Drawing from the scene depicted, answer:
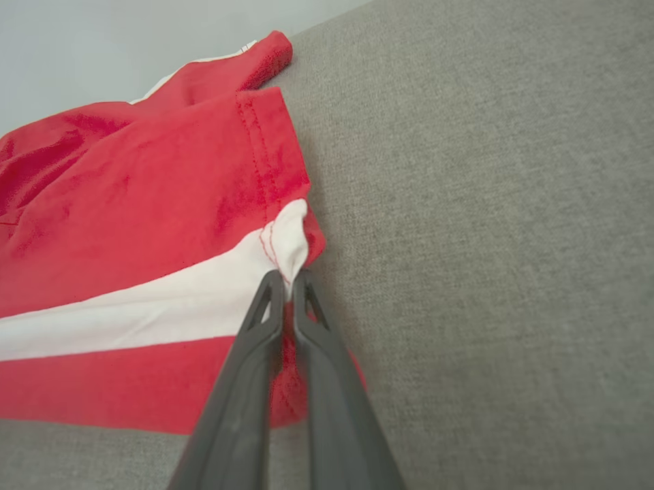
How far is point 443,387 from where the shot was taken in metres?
0.095

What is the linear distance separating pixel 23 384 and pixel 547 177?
0.220m

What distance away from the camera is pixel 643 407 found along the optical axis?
81 mm

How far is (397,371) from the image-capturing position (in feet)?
0.327

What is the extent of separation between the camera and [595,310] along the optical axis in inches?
3.65

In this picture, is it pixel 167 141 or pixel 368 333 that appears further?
pixel 167 141

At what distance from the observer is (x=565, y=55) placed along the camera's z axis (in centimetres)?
13.9

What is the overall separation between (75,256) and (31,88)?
1.503ft

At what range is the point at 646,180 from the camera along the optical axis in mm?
105

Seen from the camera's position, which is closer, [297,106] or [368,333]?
[368,333]

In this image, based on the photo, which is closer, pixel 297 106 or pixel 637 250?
pixel 637 250

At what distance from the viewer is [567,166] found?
11.4 cm

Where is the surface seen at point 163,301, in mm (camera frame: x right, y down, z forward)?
(-64, 22, 125)

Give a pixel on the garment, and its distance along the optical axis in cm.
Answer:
(137,224), 14.8 cm

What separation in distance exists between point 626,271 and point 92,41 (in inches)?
21.03

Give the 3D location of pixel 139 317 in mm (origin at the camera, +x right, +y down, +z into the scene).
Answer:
(-74, 29, 125)

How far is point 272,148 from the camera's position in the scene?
0.139 m

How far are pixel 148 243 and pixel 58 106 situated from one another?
0.483 metres
